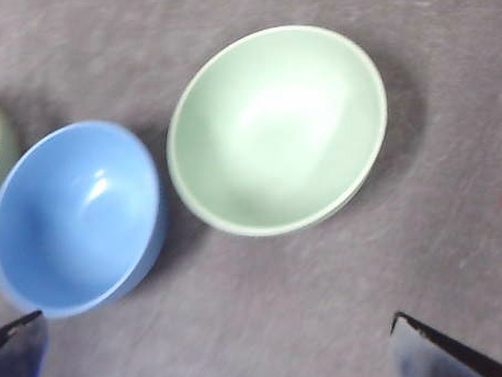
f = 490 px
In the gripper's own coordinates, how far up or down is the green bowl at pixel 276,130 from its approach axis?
Up by 9 millimetres.
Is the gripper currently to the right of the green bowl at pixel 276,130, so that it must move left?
No.
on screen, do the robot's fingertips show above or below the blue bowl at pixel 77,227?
Below.
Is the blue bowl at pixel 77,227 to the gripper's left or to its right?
Left.
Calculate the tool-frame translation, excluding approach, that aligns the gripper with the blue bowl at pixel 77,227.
Left by 119 millimetres, down by 75 millimetres.
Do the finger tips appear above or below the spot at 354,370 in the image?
Above.
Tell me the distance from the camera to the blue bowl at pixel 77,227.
~409 millimetres.
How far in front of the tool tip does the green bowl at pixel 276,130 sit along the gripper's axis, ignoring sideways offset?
~242 millimetres.
